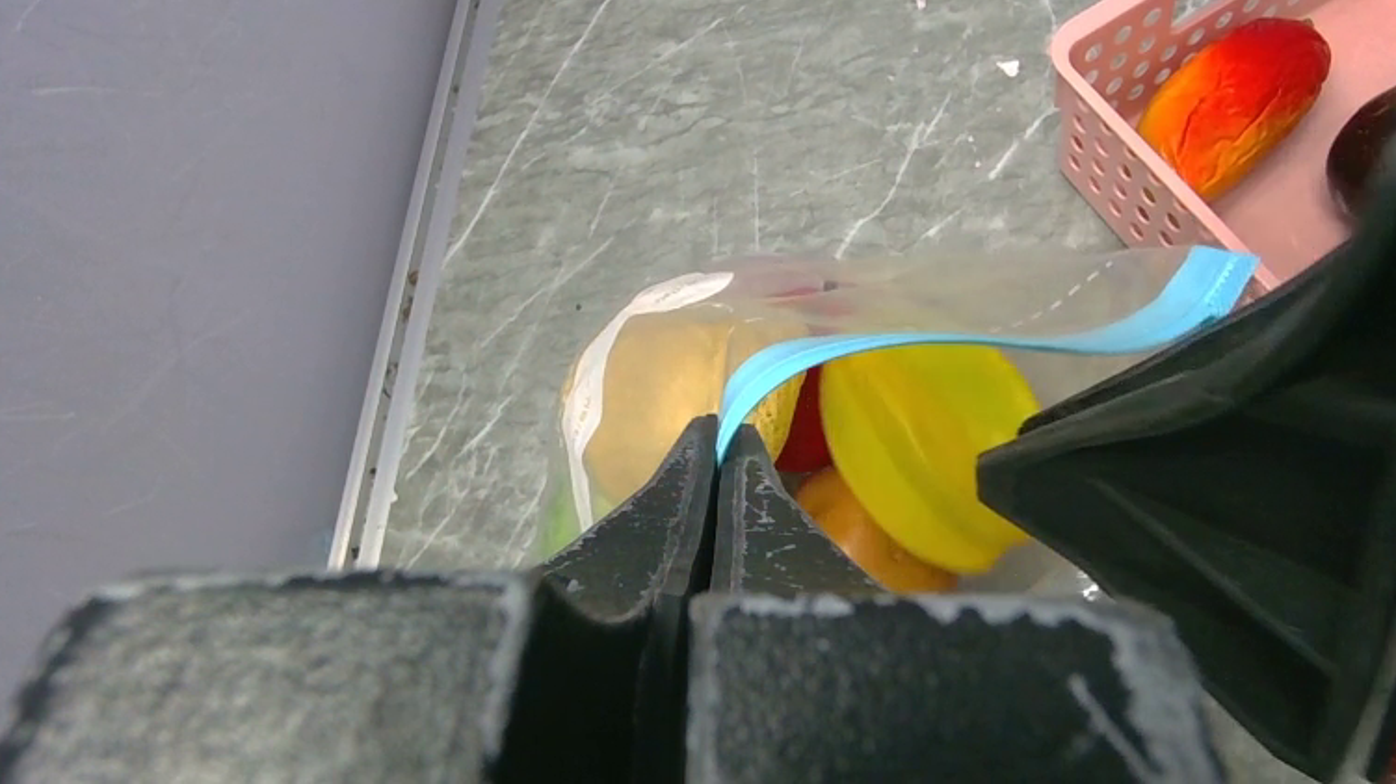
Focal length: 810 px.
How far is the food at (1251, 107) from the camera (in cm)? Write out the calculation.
True span ≈ 5.0 cm
Opposite edges: (1199, 53), (1281, 138)
Span in the image = √((1281 − 1199)² + (138 − 53)²) = 118 px
Distance from the camera = focal length × true span ÷ span in the image = 810 × 5.0 ÷ 118 = 34.3 cm
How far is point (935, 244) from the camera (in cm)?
40.0
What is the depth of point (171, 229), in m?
0.375
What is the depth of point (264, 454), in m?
0.419
